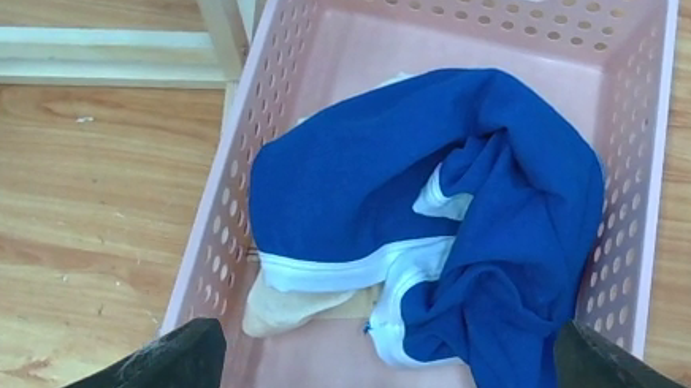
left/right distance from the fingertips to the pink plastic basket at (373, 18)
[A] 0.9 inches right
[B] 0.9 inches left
[B]

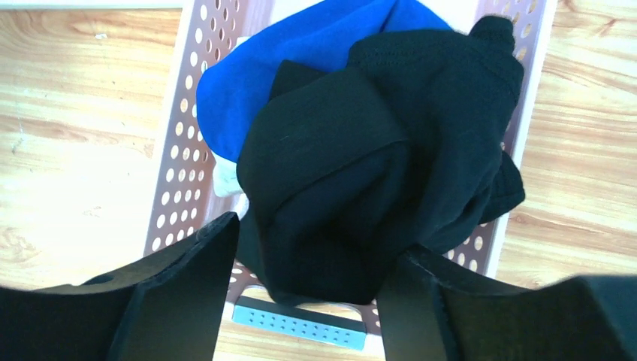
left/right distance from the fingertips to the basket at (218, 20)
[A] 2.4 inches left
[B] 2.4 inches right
[A]

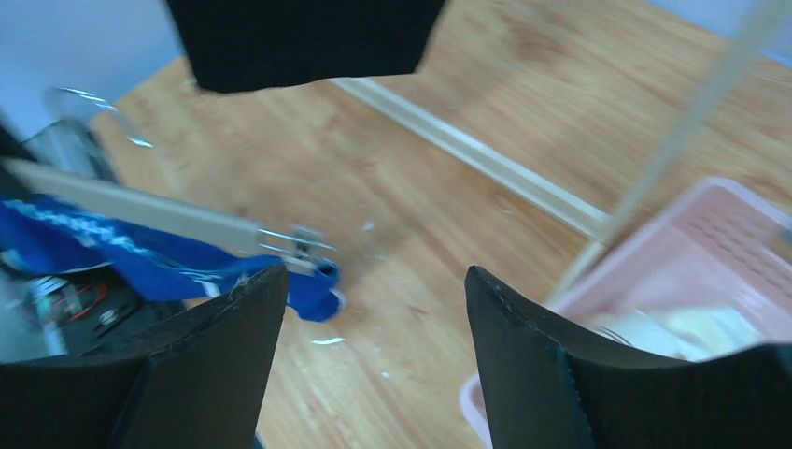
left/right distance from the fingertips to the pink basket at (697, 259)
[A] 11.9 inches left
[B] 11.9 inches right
[B]

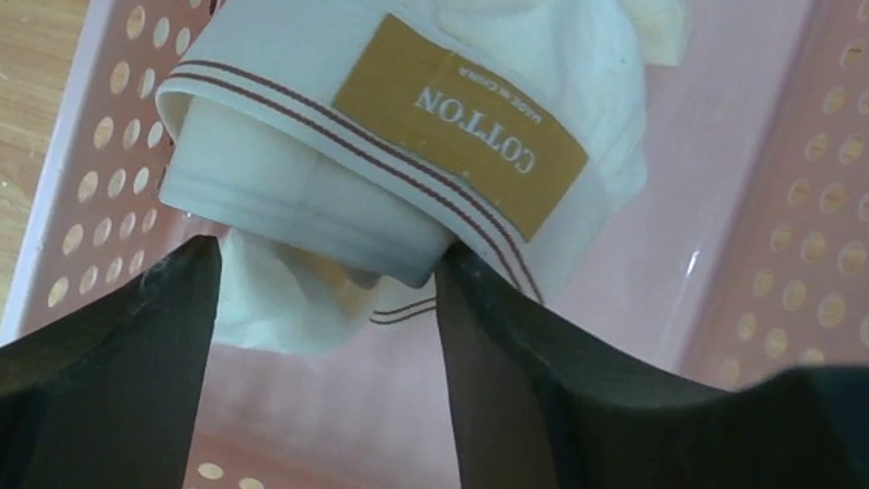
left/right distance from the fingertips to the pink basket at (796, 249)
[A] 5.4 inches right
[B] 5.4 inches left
[A]

